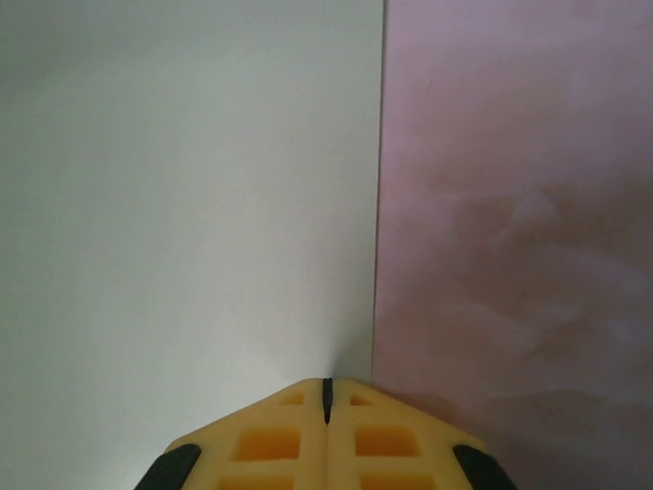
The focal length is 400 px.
- Point x=78, y=471 is how far from the camera (centimetres)? Leave out the unit.
= 15.1
- Report the point-to-point distance between point x=78, y=471 and point x=216, y=206. Answer in centimetres. Leave out the unit.
= 12.5
- What's the depth of point x=216, y=206 in this frame (centimetres)? Leave out the unit.
= 10.5
